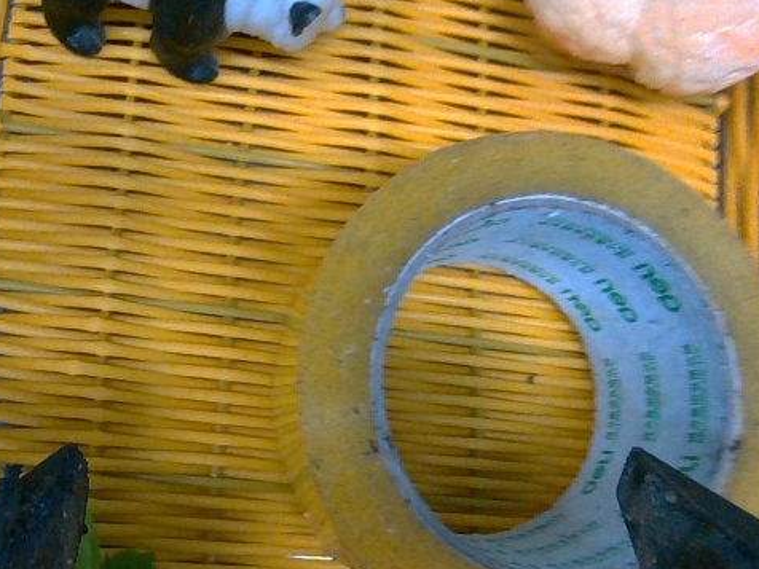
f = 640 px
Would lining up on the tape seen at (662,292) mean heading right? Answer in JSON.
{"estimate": true}

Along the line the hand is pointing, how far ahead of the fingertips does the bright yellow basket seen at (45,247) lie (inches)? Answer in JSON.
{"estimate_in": 3.1}

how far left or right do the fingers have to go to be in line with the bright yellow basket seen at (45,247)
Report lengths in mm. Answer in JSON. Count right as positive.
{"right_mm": -74}

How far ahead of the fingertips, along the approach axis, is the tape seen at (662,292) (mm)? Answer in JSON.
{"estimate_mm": 53}

